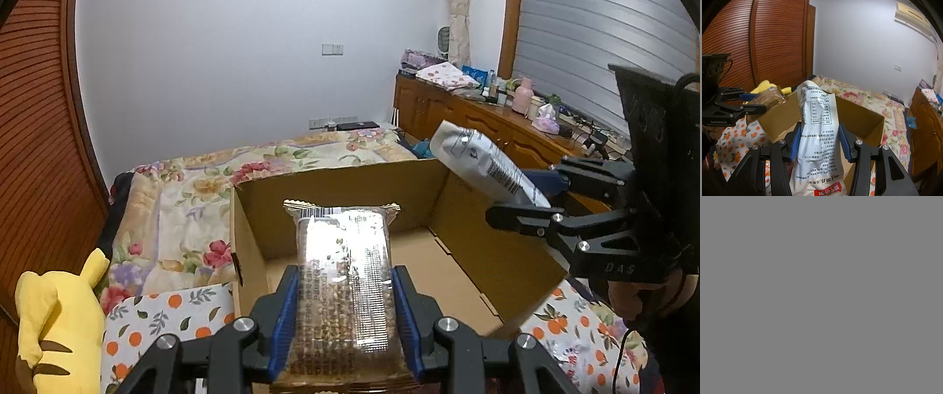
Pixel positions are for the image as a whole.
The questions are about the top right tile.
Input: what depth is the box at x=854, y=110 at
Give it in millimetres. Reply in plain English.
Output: Measured from the camera, the box at x=854, y=110 is 284 mm away.
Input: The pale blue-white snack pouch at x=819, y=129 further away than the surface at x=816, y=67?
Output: No
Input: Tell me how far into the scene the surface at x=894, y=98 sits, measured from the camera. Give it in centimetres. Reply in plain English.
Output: The range from the camera to the surface at x=894, y=98 is 151.8 cm.
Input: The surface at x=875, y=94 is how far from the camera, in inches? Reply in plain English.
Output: The surface at x=875, y=94 lies at roughly 44.1 in from the camera.
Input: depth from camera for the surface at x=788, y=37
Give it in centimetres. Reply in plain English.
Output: The camera is separated from the surface at x=788, y=37 by 81.3 cm.
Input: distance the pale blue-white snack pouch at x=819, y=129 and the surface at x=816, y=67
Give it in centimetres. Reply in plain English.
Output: In the real scene, the pale blue-white snack pouch at x=819, y=129 and the surface at x=816, y=67 are separated by 230.5 cm, point to point.
